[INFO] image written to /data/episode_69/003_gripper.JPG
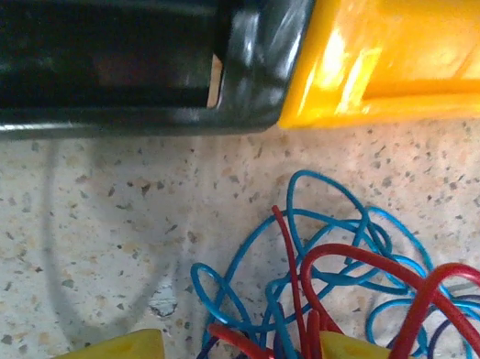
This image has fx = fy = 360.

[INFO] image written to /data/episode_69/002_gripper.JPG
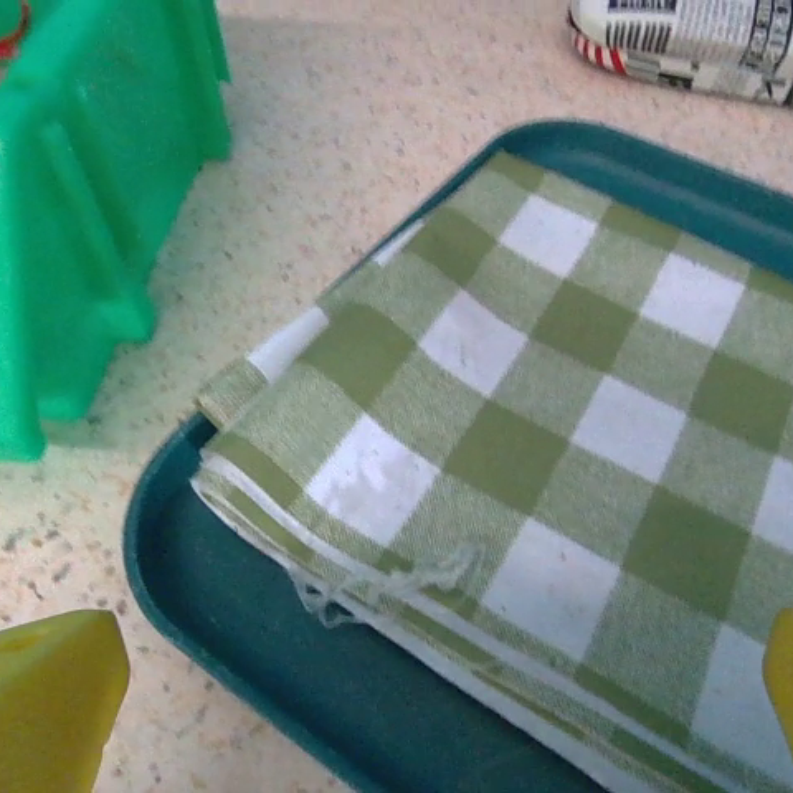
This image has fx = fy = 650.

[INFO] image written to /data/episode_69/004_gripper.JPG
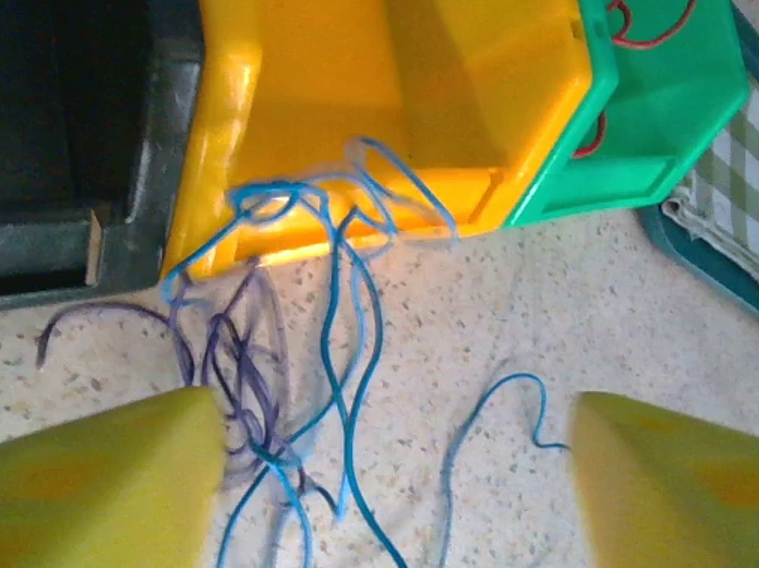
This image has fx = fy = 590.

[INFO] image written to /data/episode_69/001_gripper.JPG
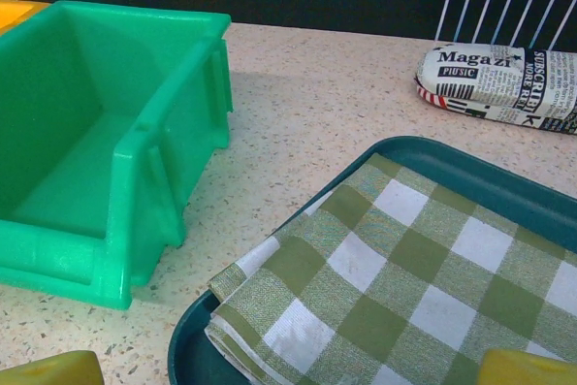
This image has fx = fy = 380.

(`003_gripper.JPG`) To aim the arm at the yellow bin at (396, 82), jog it 0.03 m right and 0.06 m up.
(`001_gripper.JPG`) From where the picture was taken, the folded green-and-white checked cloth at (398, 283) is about 0.19 m away.
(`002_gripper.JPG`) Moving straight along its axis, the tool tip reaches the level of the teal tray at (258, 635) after 0.03 m.
